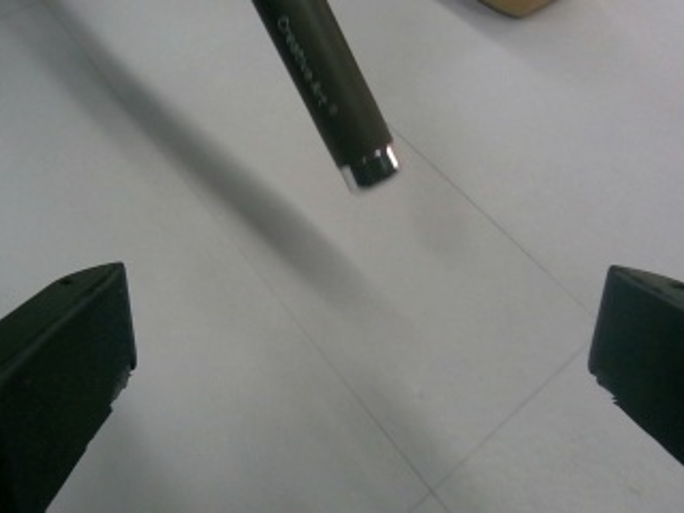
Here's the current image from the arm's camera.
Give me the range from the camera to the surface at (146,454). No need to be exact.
around 15 centimeters

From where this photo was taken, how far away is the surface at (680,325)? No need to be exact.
around 7 centimeters

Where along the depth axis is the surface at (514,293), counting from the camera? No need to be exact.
around 19 centimeters

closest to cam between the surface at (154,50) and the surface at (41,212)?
the surface at (41,212)

